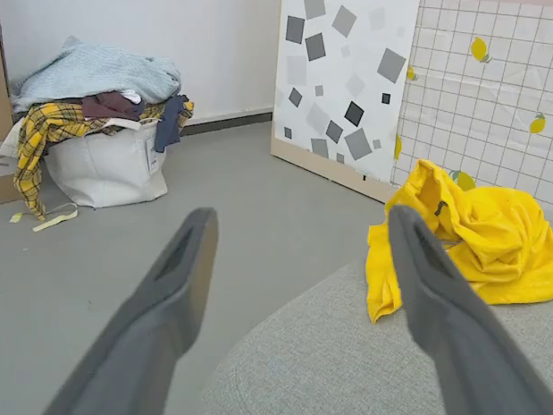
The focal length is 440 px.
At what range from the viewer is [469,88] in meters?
1.09

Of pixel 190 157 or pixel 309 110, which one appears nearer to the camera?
pixel 309 110

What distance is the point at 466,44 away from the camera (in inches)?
41.79

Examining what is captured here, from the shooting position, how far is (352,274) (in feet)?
1.46

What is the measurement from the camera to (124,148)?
47.10 inches

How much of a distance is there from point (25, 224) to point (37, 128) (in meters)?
0.28

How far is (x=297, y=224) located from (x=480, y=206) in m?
0.90

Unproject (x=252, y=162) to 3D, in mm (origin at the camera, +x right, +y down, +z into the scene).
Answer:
(-99, -178, 1685)

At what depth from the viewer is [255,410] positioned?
316mm

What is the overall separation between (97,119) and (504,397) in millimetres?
1189

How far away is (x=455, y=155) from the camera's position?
3.837ft

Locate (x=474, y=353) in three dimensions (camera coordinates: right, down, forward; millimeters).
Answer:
(32, 24, 72)

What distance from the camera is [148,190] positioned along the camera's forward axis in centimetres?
131.2

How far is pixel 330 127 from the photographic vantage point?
1453 mm

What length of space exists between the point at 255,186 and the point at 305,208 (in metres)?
0.22

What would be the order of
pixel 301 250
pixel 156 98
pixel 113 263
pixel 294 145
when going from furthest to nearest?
pixel 294 145, pixel 156 98, pixel 301 250, pixel 113 263

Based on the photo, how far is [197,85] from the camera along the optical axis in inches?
71.85

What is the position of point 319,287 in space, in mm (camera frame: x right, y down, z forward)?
(41, 78, 433)

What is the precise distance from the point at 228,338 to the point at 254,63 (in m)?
1.44

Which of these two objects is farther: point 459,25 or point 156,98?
point 156,98

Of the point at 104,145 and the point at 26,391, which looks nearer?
the point at 26,391

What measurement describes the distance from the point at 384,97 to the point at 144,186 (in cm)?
75.5

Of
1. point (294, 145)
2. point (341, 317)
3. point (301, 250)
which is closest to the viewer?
point (341, 317)
